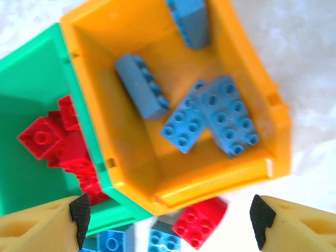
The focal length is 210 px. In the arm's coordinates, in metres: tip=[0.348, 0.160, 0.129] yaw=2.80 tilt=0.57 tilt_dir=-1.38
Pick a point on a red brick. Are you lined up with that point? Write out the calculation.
Red brick: pixel (200, 221)
Spot straight below the gripper: (198, 175)
Gap right in the picture: about -0.003 m
Gap up in the picture: about -0.047 m
Picture right, in the arm's axes = (cos(yaw), sin(yaw)) = (cos(2.80), sin(2.80)) = (-0.942, 0.335)
Picture up, in the arm's axes = (-sin(yaw), cos(yaw)) = (-0.335, -0.942)
Move = gap right * picture right + gap up * picture up = -0.003 * (-0.942, 0.335) + (-0.047) * (-0.335, -0.942) = (0.019, 0.043) m
Target = tip + move = (0.348, 0.160) + (0.019, 0.043) = (0.367, 0.203) m
Distance to move = sqrt(0.019^2 + 0.043^2) = 0.047 m
Lined up (within 0.02 m)? 0.047 >= 0.02, so no
